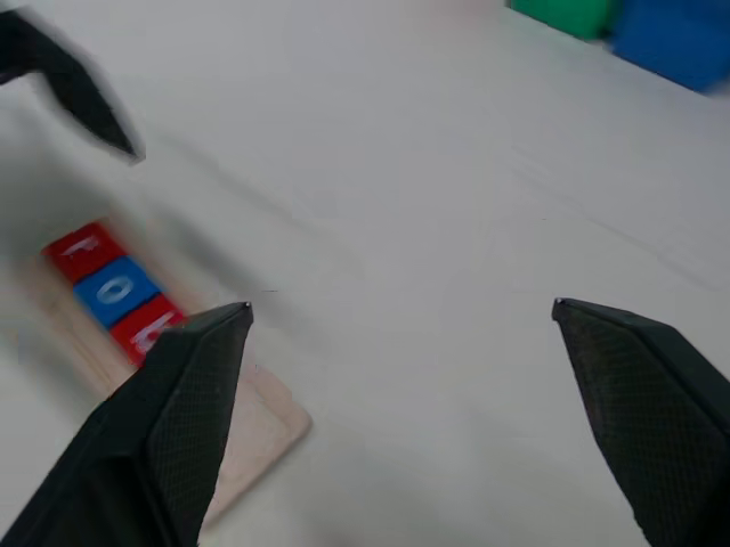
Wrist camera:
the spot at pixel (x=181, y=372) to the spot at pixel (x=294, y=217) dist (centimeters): 21.0
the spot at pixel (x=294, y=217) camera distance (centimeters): 27.1
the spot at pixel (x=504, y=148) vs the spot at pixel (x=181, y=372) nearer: spot at pixel (x=181, y=372)
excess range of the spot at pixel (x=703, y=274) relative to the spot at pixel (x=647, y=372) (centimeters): 20.9
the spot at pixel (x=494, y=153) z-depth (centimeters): 32.7
